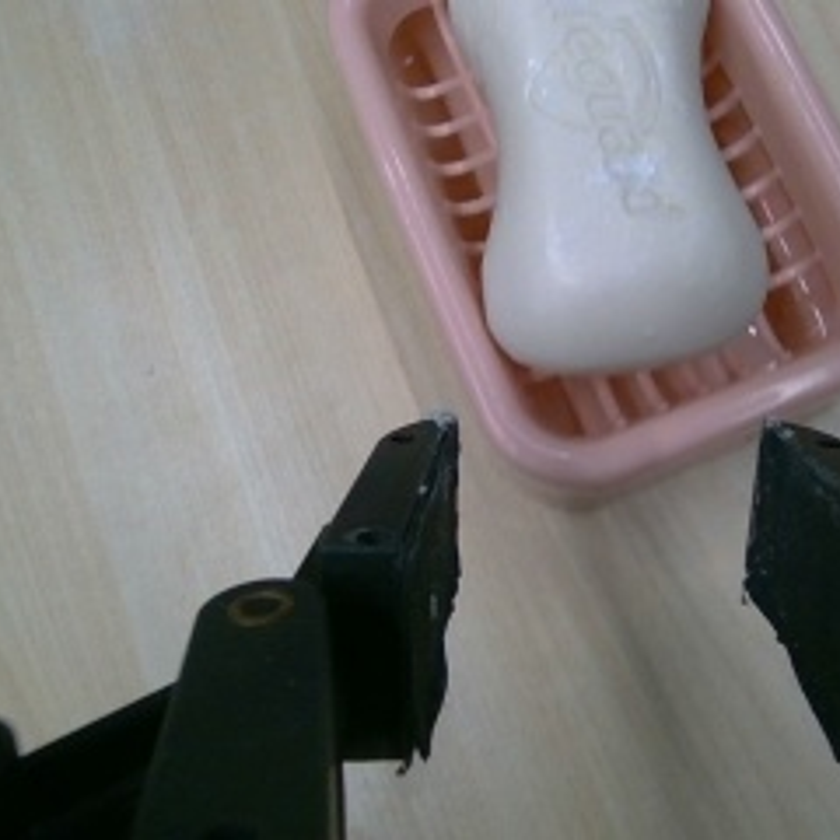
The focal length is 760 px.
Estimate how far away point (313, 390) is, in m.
0.173
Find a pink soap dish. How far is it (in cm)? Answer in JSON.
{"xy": [628, 428], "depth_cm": 13.6}
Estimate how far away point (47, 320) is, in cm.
17.9
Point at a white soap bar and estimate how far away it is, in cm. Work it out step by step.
Pixel: (628, 267)
Edges: (497, 190), (723, 163)
Span in the image = sqrt((723 - 497)^2 + (190 - 163)^2) = 228 px
Actual span: about 3.9 cm
Depth = focal length * actual span / span in the image = 760 * 3.9 / 228 = 13.0 cm
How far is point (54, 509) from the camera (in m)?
0.170
